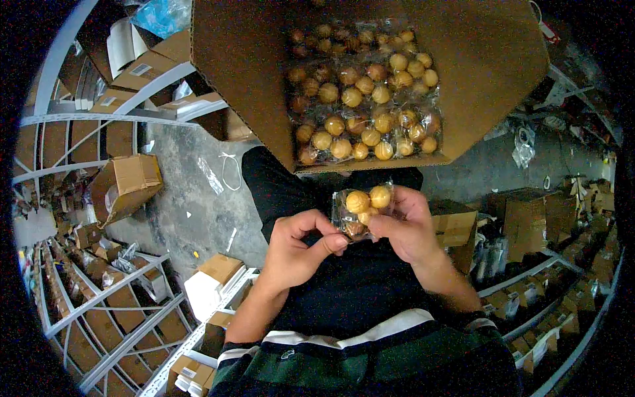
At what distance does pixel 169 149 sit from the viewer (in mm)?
1106

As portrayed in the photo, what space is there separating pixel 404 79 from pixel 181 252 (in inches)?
63.17

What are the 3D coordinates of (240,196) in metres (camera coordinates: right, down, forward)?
(-0.460, 0.008, 1.096)

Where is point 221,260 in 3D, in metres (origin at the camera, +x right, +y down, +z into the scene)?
(-0.627, 0.417, 1.126)

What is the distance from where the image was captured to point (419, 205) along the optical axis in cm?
22.8

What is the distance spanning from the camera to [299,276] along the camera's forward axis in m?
0.223

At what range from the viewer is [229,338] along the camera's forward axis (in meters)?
0.282

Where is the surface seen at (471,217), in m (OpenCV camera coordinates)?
(0.664, 0.099, 0.717)

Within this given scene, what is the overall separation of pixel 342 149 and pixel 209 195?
3.711 feet

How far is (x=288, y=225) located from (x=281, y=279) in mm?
69

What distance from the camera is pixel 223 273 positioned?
998 mm

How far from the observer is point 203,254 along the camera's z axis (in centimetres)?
118.3

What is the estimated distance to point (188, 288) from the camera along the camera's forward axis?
81.5 cm

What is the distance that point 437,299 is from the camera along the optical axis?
0.258m

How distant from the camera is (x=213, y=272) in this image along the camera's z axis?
101.0 cm
